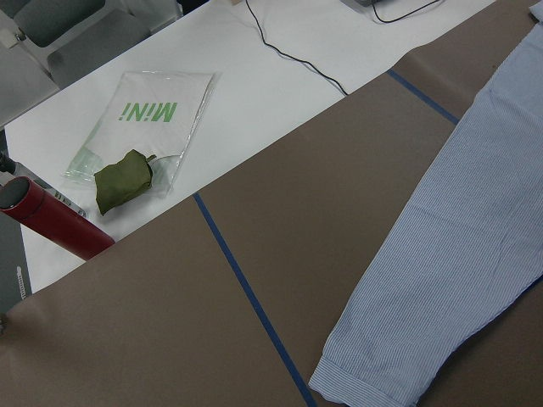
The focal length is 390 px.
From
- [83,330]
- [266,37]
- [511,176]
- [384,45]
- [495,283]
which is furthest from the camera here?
[266,37]

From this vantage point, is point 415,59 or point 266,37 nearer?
point 415,59

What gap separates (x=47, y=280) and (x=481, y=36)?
36.14 inches

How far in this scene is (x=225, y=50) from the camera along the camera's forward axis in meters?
1.014

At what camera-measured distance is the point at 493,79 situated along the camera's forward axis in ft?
2.024

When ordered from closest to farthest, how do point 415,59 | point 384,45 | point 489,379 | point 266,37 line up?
1. point 489,379
2. point 415,59
3. point 384,45
4. point 266,37

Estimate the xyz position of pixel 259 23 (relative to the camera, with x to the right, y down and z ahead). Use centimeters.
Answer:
(-3.3, -48.0, 103.6)

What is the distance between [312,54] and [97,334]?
732mm

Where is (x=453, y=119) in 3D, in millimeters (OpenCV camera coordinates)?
(277, -131, 602)

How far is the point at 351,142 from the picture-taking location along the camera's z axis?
631 mm

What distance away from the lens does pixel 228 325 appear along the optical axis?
1.746 feet

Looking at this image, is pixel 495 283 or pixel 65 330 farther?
pixel 65 330

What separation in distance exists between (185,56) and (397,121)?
2.145 feet

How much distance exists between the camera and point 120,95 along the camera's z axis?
1033mm

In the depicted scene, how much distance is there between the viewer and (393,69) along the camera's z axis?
0.684 metres

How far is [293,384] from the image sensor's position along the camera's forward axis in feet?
1.555

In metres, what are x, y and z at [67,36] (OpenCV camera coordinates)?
(-1.012, -0.841, 1.946)

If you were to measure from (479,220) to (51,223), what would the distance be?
635 millimetres

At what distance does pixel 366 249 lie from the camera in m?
0.534

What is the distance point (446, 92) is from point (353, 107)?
147 millimetres

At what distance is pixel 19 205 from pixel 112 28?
62.21 inches

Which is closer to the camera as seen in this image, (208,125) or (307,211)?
(307,211)

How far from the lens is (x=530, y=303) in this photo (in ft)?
1.476
